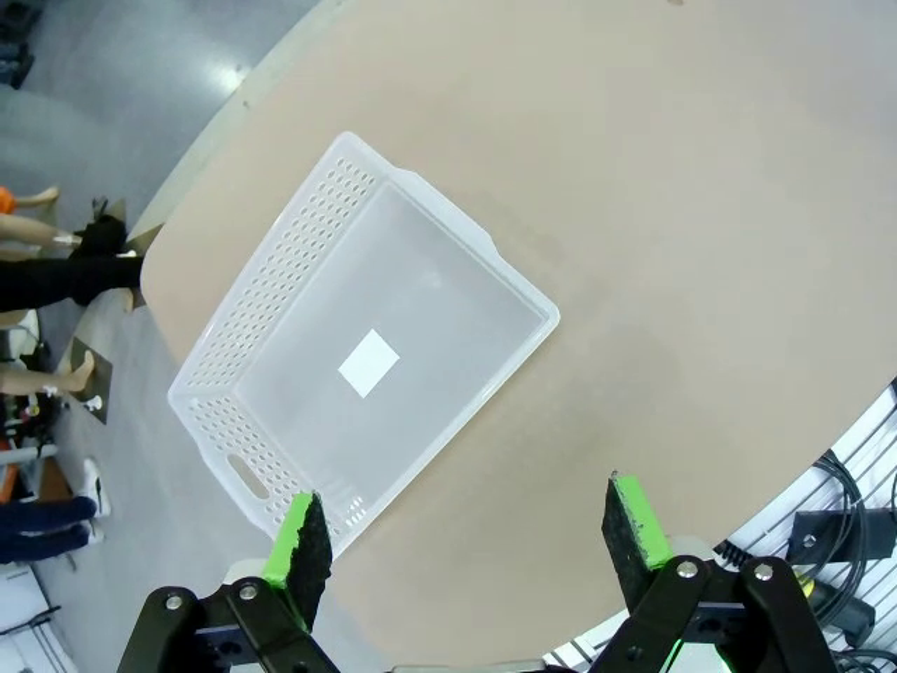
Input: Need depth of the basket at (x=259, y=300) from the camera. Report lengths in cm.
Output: Somewhere near 41.4 cm.
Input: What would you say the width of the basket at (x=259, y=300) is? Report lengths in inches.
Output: Around 8.4 in across.
